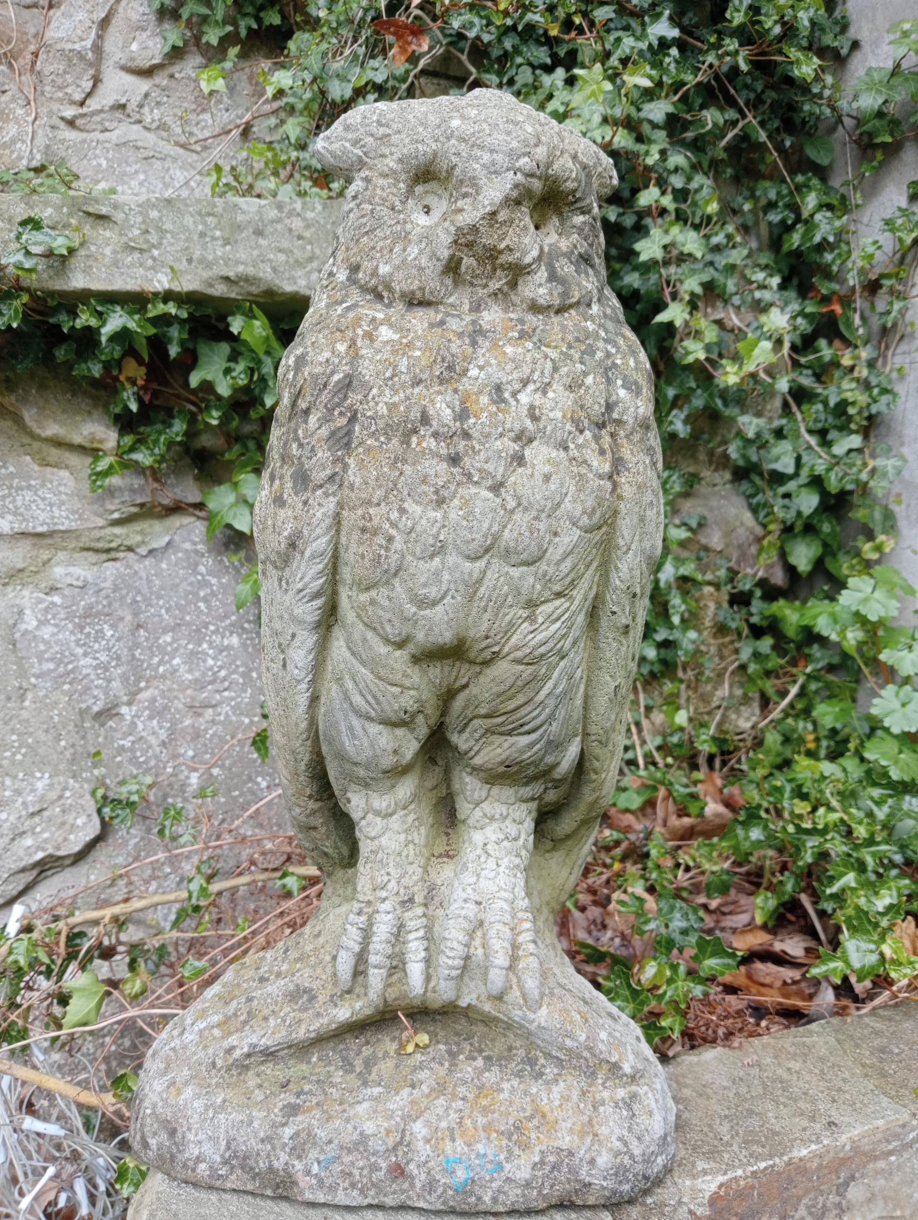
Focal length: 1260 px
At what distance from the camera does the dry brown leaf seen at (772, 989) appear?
108.8 centimetres
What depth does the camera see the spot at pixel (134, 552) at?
124.3 centimetres
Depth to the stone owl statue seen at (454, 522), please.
71.0 centimetres
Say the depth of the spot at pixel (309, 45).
126.3 centimetres
